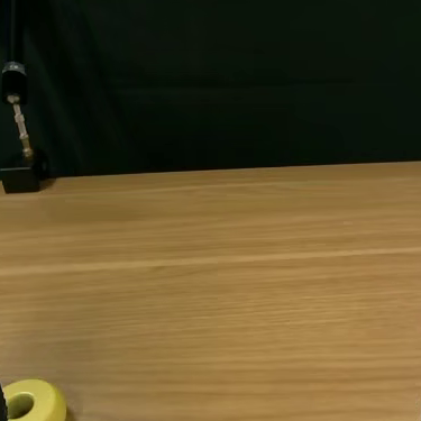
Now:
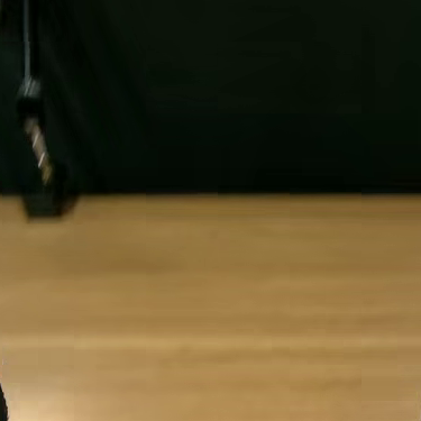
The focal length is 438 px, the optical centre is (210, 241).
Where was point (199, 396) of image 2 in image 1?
[166, 299]
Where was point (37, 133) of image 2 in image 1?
[19, 110]
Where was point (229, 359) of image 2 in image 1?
[197, 273]
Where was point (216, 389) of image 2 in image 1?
[183, 293]
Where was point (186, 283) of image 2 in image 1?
[157, 225]
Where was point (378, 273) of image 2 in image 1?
[343, 211]
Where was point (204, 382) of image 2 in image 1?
[172, 289]
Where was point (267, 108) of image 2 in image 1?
[233, 98]
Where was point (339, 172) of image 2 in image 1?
[306, 160]
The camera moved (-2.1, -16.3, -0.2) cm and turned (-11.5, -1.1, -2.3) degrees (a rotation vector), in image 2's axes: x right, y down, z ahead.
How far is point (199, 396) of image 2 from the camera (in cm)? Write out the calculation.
Same point in image 1: (166, 299)
Lens distortion: small
Corrected for the turn = (166, 299) rotated by (11.5, 1.1, 2.3) degrees = (174, 209)
Shift in y = 209 - 396 = -187 px
Pixels from centre = 209 - 241 = -32 px
Depth = (focal length * move down - pixels from centre * move ahead) / shift = (438 * (-16.3) - (-32) * (-0.2)) / (-187) = (-7139.4 - 6.4) / (-187) = -7145.8 / (-187) = 38.2 cm
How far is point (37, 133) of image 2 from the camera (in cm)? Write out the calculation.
Same point in image 1: (19, 110)
Lens distortion: small
Corrected for the turn = (19, 110) rotated by (11.5, 1.1, 2.3) degrees = (20, 0)
Shift in y = 0 - 133 = -133 px
Pixels from centre = 0 - 241 = -241 px
Depth = (focal length * move down - pixels from centre * move ahead) / shift = (438 * (-16.3) - (-241) * (-0.2)) / (-133) = (-7139.4 - 48.2) / (-133) = -7187.6 / (-133) = 54.0 cm
